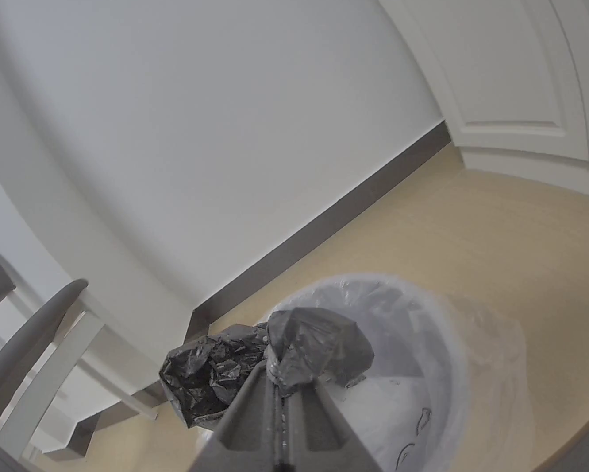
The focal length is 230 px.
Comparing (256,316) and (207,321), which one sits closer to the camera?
(256,316)

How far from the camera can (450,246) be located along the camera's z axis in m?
0.469

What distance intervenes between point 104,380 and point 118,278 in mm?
314

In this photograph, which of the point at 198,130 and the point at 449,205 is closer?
the point at 449,205

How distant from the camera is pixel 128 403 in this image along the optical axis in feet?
1.627

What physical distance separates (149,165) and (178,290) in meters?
0.456

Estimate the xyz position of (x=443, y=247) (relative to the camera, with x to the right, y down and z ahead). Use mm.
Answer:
(348, 24, 481)

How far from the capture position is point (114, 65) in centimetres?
49.6

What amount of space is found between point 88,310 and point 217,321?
573mm

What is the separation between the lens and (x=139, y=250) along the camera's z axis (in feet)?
2.309

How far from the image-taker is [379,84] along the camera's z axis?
2.293 ft

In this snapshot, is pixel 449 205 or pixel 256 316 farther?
pixel 256 316

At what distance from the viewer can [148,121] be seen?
0.588 m

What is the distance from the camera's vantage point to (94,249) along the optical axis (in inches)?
21.42

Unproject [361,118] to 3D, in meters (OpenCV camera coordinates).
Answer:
(0.235, -0.401, 0.727)

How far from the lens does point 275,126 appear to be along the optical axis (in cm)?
68.2

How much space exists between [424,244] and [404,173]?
401 mm

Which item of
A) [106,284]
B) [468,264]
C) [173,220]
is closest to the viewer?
[468,264]

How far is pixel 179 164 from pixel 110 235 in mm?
349

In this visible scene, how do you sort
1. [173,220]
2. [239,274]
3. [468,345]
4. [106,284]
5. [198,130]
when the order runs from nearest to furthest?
[468,345], [106,284], [198,130], [173,220], [239,274]

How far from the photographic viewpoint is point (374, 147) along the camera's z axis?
769 mm

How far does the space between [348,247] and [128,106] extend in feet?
2.745

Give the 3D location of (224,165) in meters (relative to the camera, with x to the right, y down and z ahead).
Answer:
(-0.220, -0.222, 0.686)
